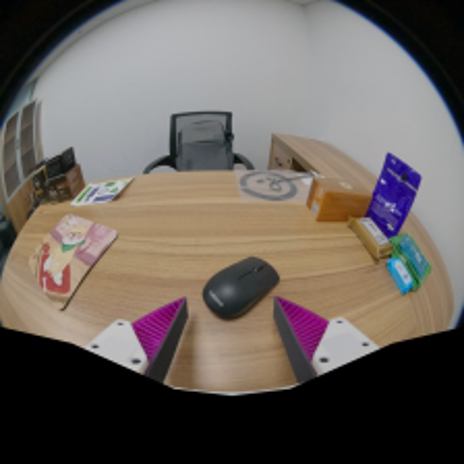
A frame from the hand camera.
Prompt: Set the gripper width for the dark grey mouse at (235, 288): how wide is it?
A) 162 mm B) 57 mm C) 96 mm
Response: B

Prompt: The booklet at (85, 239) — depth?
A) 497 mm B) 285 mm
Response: B

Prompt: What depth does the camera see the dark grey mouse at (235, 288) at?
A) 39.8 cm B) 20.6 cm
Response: B

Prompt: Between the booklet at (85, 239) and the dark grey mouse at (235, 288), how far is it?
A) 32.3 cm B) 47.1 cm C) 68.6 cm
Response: A

